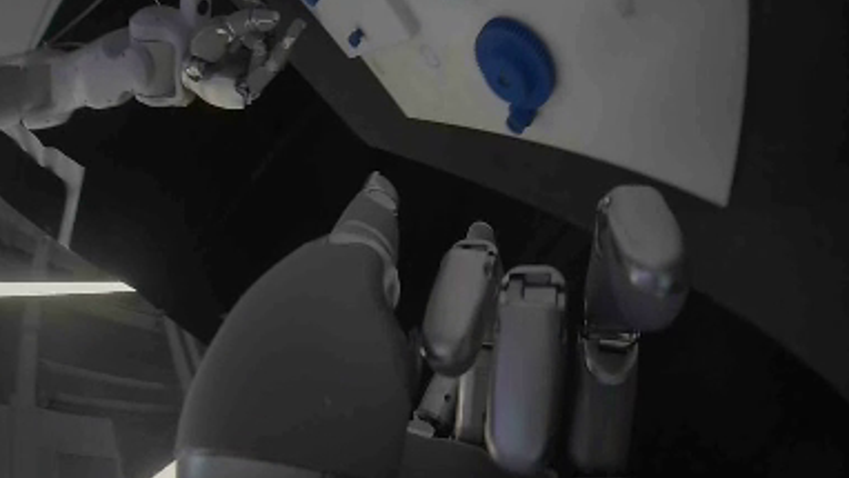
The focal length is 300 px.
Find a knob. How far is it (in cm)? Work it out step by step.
Position in the image: (512, 67)
Endpoints: (489, 20), (541, 106)
Size in the image = sqrt((541 - 489)^2 + (106 - 20)^2) = 100 px
True size: about 6.0 cm
Depth = focal length * true size / size in the image = 300 * 6.0 / 100 = 18.0 cm
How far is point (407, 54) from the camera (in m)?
0.30
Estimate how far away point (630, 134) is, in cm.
15.9
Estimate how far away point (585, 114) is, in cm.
18.1
